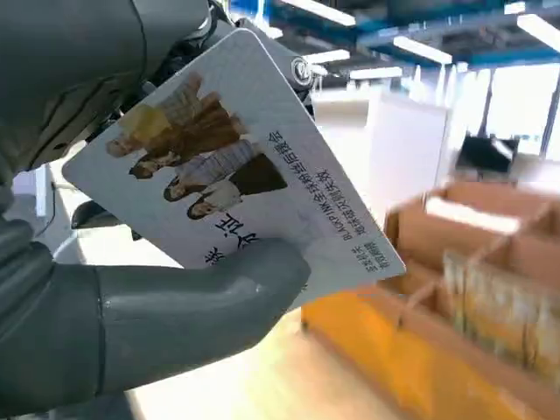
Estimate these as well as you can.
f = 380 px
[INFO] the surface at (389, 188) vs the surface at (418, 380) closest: the surface at (418, 380)
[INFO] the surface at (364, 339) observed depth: 25.2 cm
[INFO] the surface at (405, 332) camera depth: 22.2 cm
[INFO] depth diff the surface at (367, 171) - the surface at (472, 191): 27.3 cm
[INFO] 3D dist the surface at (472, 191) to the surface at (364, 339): 18.3 cm
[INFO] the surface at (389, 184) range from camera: 64.2 cm
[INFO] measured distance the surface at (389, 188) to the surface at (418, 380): 46.4 cm
